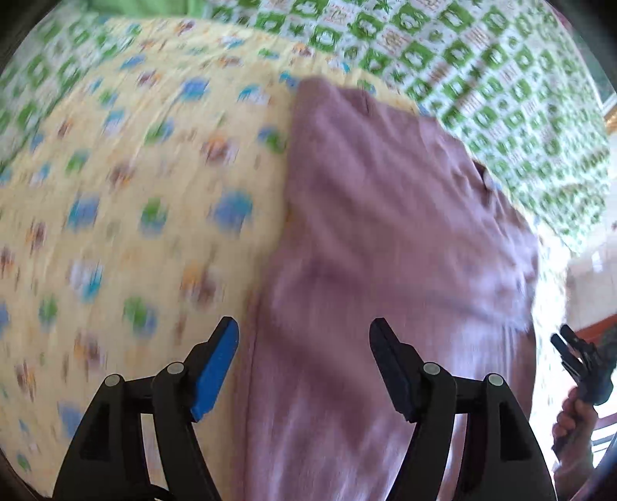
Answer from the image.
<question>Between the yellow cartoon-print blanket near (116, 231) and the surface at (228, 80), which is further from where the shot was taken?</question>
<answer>surface at (228, 80)</answer>
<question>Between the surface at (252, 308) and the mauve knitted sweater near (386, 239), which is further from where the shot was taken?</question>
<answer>mauve knitted sweater near (386, 239)</answer>
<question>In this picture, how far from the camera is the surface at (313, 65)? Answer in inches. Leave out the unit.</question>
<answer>8.8</answer>
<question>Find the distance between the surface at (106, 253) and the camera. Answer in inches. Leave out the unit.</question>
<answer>4.9</answer>
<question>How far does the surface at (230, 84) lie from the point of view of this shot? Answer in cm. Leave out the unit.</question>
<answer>17.8</answer>
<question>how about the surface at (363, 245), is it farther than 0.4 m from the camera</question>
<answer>Nope.</answer>
